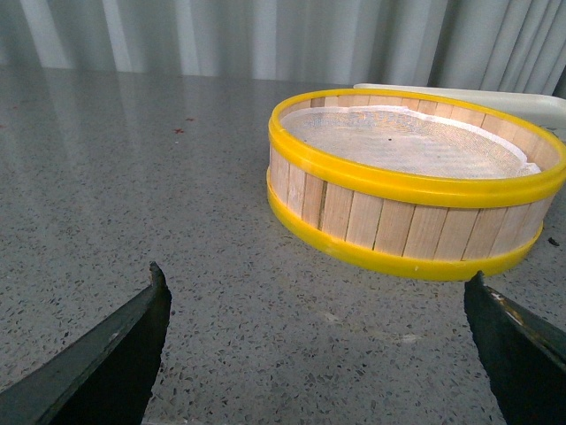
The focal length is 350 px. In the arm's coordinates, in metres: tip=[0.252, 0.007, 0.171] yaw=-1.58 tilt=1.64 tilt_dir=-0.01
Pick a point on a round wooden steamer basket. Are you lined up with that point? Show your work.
Round wooden steamer basket: pixel (390, 221)
Where the gripper would land if lowered vertically: below the picture
Offset right in the picture ≈ 0.055 m
Offset up in the picture ≈ 0.101 m
Picture right, in the arm's axes = (cos(yaw), sin(yaw)) = (cos(-1.58), sin(-1.58)) = (-0.009, -1.000)
Picture up, in the arm's axes = (-sin(yaw), cos(yaw)) = (1.000, -0.009)
Move = offset right × picture right + offset up × picture up = 0.055 × (-0.009, -1.000) + 0.101 × (1.000, -0.009) = (0.101, -0.056) m
New position = tip + move = (0.252, 0.007) + (0.101, -0.056) = (0.353, -0.049) m
Distance to move = √(0.101² + (-0.056)²) = 0.115 m
Lined up (within 0.02 m)? 0.115 ≥ 0.02, so no
